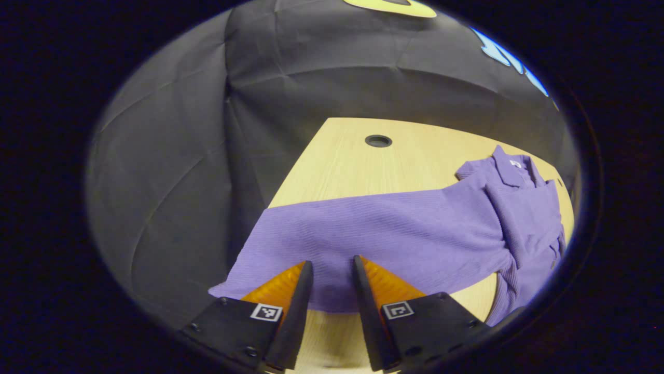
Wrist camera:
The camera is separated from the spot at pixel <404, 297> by 72 millimeters.
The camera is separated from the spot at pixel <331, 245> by 154 millimeters.
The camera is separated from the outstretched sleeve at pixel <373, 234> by 159 millimeters.
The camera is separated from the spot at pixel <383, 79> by 347 millimeters.
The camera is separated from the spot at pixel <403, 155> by 285 millimeters.
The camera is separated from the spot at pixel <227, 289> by 104 millimeters.
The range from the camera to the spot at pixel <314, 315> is 106 millimeters.
